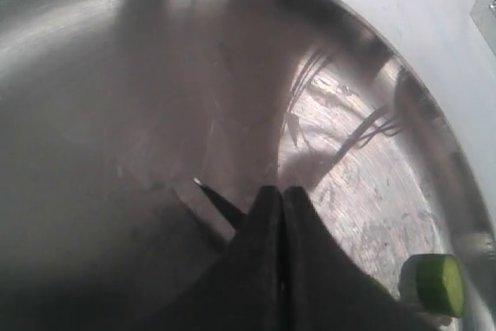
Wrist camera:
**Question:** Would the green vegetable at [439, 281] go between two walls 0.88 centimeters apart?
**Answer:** No

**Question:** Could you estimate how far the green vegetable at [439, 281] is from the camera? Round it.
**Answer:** 18 centimeters

